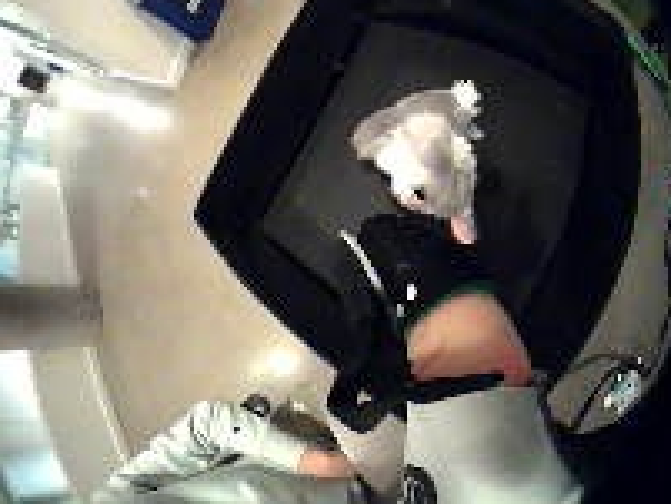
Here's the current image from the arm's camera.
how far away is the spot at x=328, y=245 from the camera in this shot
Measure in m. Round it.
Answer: 0.35 m
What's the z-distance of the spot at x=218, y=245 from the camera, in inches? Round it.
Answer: 11 in
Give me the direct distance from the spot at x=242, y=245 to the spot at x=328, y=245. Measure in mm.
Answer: 115 mm
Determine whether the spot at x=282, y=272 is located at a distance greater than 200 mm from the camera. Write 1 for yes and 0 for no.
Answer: 1
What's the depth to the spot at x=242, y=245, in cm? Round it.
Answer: 32 cm
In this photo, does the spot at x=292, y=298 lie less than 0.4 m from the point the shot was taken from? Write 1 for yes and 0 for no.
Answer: 1
